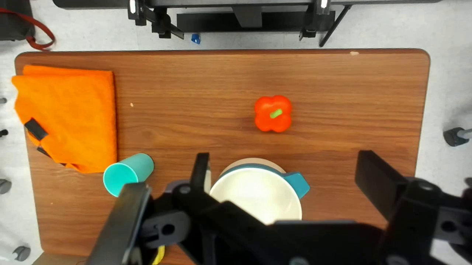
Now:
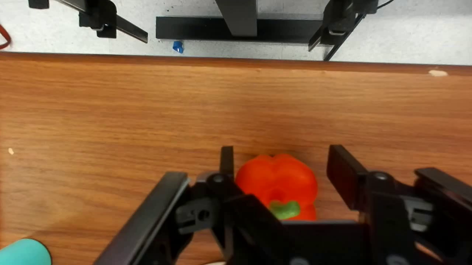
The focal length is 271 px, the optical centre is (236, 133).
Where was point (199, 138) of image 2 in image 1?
[233, 92]
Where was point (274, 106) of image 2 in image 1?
[272, 74]
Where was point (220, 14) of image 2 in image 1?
[231, 10]
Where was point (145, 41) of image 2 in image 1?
[182, 38]
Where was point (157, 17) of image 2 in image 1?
[177, 14]
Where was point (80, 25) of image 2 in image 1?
[152, 31]
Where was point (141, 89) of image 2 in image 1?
[202, 68]
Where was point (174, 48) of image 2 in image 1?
[193, 39]
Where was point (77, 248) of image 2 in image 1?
[168, 157]
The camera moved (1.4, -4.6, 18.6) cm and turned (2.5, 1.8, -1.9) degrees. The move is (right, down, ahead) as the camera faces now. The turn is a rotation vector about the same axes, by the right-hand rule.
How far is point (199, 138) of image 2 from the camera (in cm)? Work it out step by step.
Same point in image 1: (233, 92)
Lens distortion: small
With the camera's turn undone = (233, 92) rotated by (-2.5, -1.8, 1.9) degrees = (226, 104)
Disparity in y = 104 - 138 = -34 px
Pixels from centre = 104 - 133 = -29 px
Depth = (focal length · move down - pixels from centre · move ahead) / disparity = (271 · (-4.6) - (-29) · 18.6) / (-34) = (-1246.6 - (-539.4)) / (-34) = -707.2 / (-34) = 20.8 cm
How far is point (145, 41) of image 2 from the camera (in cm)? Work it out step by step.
Same point in image 1: (182, 38)
Lens distortion: small
With the camera's turn undone = (182, 38) rotated by (-2.5, -1.8, 1.9) degrees = (177, 49)
Disparity in x = 177 - 145 = 32 px
Pixels from centre = 177 - 236 = -59 px
Depth = (focal length · move right - pixels from centre · move ahead) / disparity = (271 · 1.4 - (-59) · 18.6) / 32 = (379.4 - (-1097.4)) / 32 = 1476.8 / 32 = 46.1 cm
